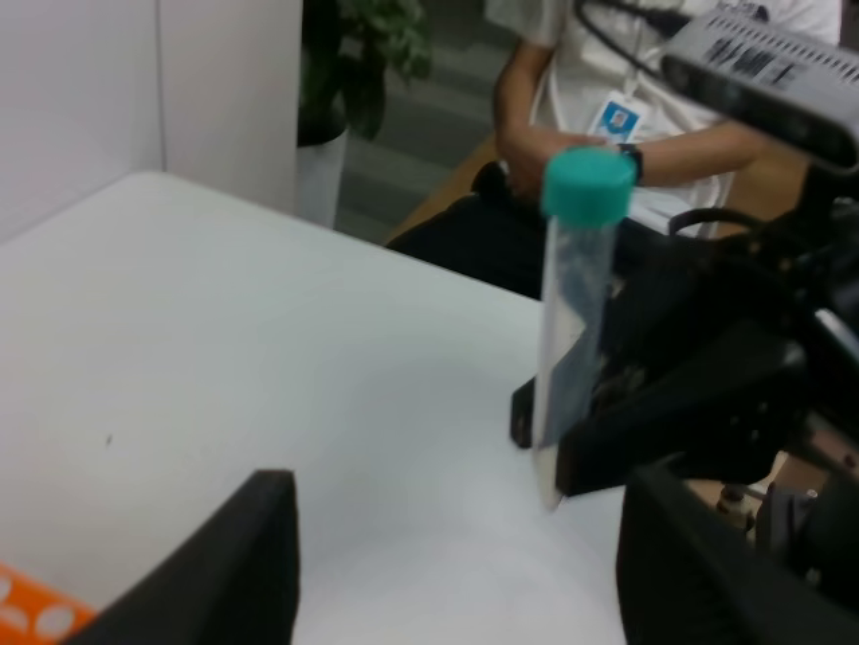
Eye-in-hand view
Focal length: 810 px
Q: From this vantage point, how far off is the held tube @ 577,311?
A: About 212 millimetres
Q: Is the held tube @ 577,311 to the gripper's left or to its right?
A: Right
